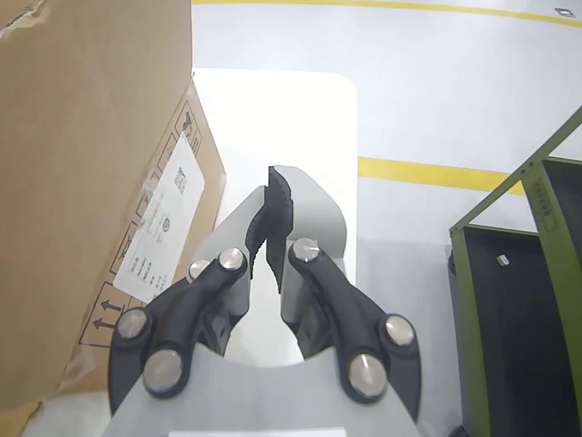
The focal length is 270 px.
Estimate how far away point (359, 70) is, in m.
1.448
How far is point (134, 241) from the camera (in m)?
0.178
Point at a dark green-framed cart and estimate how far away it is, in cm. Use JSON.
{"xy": [548, 306], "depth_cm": 68.6}
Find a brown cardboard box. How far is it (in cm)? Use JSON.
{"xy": [61, 109], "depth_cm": 8.5}
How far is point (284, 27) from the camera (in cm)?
174.0
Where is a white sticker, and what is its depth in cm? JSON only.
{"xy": [147, 269], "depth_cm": 19.9}
